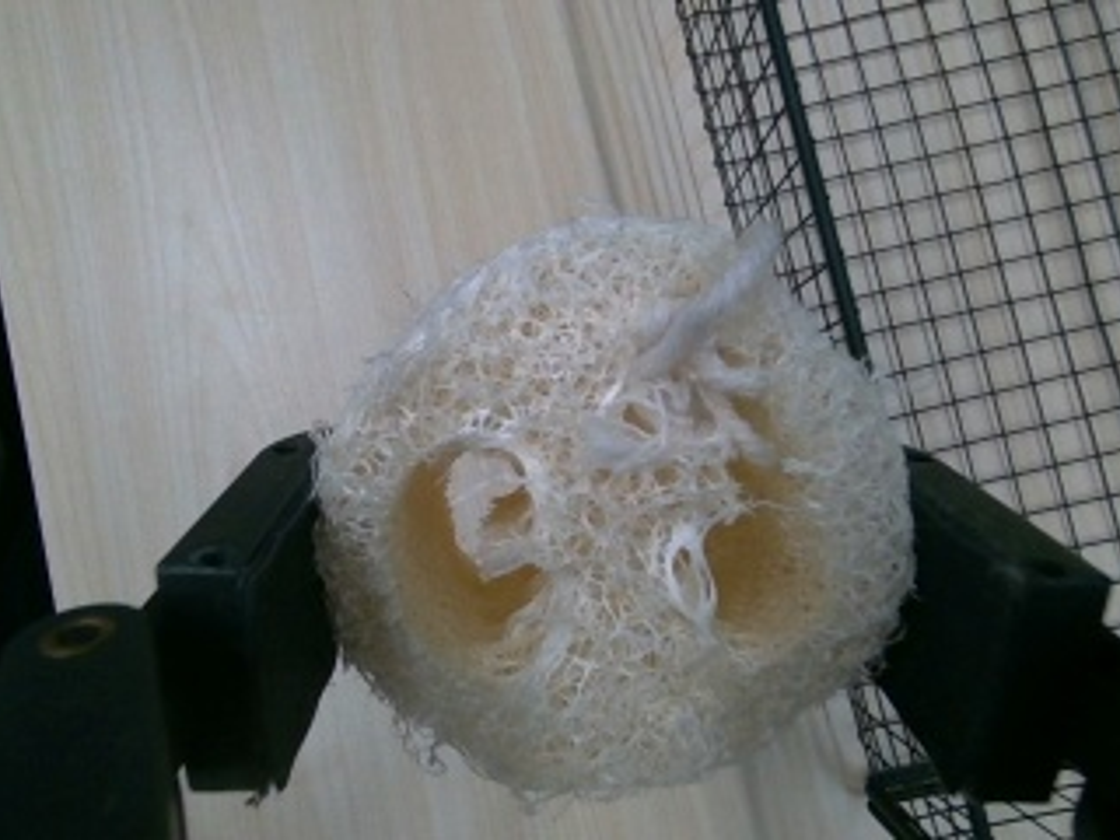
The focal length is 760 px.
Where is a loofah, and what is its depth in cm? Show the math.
Location: (614, 533)
Edges: (457, 286), (755, 743)
Apparent size = √((755 − 457)² + (743 − 286)²) = 546 px
True size ≈ 5.0 cm
Distance = focal length × true size ÷ apparent size = 760 × 5.0 ÷ 546 = 7.0 cm
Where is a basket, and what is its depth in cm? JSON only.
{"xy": [992, 148], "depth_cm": 24.5}
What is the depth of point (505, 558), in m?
0.070
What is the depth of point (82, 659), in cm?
6.1
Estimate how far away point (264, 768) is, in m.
0.070
